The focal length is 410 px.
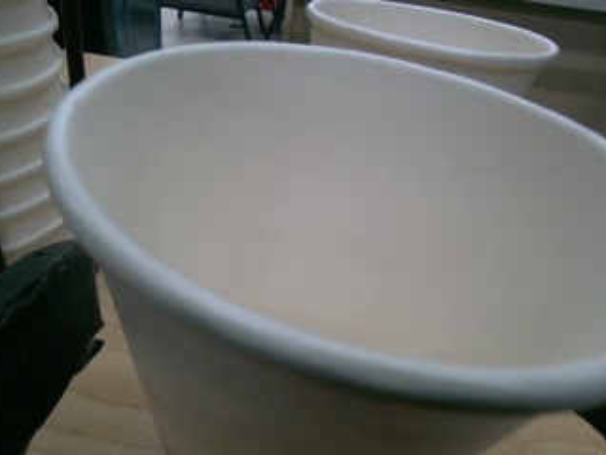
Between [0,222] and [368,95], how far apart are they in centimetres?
12.6

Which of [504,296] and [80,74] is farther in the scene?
[80,74]

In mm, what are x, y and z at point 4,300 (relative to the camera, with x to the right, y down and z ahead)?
(-41, 10, 53)

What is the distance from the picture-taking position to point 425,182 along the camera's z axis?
99mm

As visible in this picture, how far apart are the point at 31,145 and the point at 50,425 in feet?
0.30

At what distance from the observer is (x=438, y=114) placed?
0.312ft

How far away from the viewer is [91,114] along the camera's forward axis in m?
0.06

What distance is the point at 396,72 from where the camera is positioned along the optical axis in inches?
3.73

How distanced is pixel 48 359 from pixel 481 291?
0.08 m

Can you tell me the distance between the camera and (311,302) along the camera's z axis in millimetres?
118

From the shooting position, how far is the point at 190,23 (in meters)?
3.27

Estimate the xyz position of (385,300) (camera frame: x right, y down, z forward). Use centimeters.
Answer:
(2.1, 1.9, 10.9)

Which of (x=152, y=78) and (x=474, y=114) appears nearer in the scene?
(x=152, y=78)

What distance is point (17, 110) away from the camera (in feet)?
0.40

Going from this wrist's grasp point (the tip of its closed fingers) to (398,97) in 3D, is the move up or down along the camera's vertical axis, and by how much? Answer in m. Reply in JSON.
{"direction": "up", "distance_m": 0.036}

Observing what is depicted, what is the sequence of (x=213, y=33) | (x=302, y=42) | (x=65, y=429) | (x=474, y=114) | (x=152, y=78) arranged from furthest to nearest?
(x=213, y=33) > (x=302, y=42) > (x=65, y=429) > (x=474, y=114) > (x=152, y=78)

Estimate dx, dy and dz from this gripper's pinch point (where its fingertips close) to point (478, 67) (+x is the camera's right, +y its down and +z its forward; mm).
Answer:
(52, -53, 11)

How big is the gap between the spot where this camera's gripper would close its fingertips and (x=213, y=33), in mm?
3438

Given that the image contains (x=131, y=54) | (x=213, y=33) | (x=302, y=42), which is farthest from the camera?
(x=213, y=33)

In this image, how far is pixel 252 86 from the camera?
0.294 ft

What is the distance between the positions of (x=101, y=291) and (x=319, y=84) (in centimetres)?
12.8

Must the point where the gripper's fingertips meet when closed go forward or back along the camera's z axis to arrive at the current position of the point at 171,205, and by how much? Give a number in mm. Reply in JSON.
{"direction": "back", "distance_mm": 28}

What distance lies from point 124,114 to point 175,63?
0.02 metres

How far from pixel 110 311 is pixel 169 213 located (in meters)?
0.10

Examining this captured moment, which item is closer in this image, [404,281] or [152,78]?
[152,78]

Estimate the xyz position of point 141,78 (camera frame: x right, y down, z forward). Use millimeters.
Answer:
(-28, -26, 68)

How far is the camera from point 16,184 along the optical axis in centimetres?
13.0
